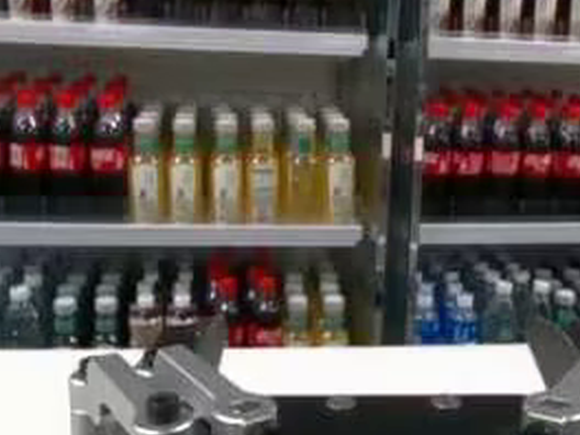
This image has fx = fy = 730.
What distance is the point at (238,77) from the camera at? 1631mm
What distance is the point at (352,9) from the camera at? 1366mm
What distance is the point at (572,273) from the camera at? 1602mm
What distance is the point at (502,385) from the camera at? 616mm
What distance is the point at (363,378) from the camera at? 623mm
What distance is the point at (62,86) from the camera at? 1432mm
